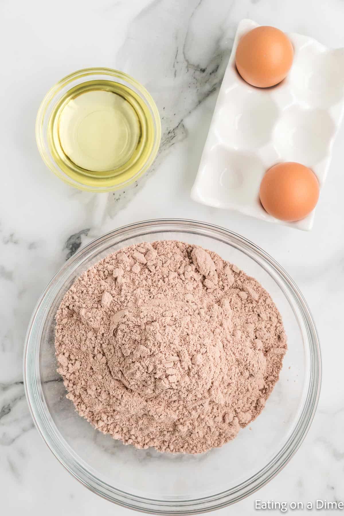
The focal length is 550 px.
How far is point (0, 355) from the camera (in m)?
0.45
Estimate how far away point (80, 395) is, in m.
0.40
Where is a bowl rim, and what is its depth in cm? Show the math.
Position in the image: (83, 468)
Edges: (54, 453), (302, 294)
Apparent size = √((302 - 54)² + (453 - 294)²) = 295 px
Physical size ≈ 22.3 cm
Distance = focal length × physical size / apparent size = 550 × 22.3 / 295 = 41.6 cm
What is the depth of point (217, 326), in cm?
38.2
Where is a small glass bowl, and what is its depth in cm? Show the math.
Position in the image: (55, 100)
Edges: (65, 77), (129, 183)
Apparent size = √((129 - 65)² + (183 - 77)²) = 124 px
Physical size ≈ 9.6 cm
Distance = focal length × physical size / apparent size = 550 × 9.6 / 124 = 42.6 cm
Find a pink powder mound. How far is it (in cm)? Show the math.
Position in the image: (168, 347)
Edges: (56, 325), (279, 369)
Apparent size = √((279 - 56)² + (369 - 325)²) = 227 px
Physical size ≈ 16.3 cm
Distance = focal length × physical size / apparent size = 550 × 16.3 / 227 = 39.5 cm
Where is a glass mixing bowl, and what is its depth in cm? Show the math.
Position in the image: (168, 469)
Edges: (40, 432), (318, 351)
Apparent size = √((318 - 40)² + (432 - 351)²) = 290 px
Physical size ≈ 22.1 cm
Distance = focal length × physical size / apparent size = 550 × 22.1 / 290 = 41.9 cm
